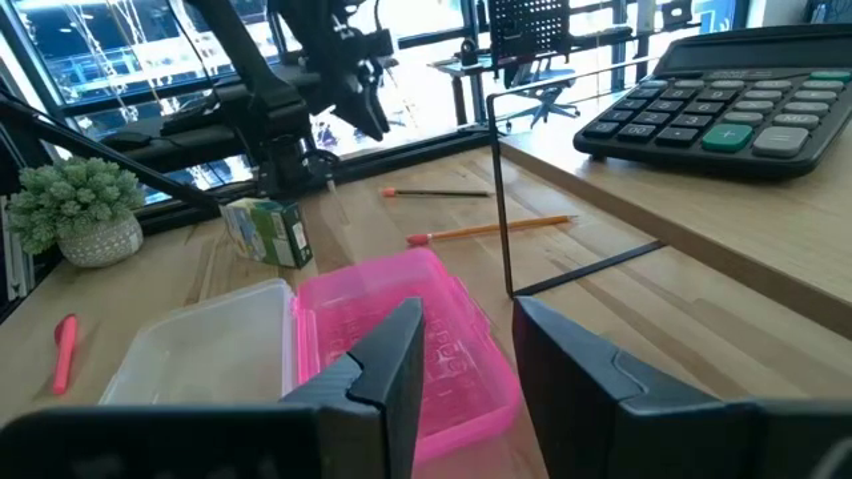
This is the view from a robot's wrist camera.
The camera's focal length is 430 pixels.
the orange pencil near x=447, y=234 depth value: 51cm
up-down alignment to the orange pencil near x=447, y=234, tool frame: down 11cm
